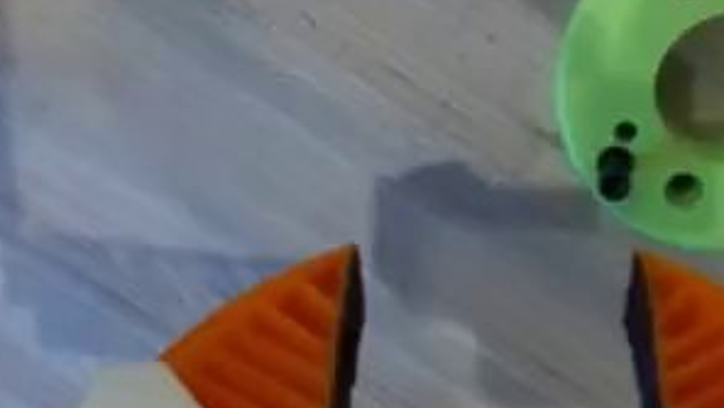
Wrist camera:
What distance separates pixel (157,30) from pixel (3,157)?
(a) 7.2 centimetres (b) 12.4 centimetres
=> a
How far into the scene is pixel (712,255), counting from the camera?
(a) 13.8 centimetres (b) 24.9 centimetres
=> b
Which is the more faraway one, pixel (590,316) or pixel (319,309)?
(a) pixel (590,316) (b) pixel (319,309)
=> a
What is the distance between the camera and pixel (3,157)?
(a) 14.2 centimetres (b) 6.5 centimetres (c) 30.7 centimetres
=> c
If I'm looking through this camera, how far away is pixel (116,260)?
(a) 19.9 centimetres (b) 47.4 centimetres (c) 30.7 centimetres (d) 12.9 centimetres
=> c
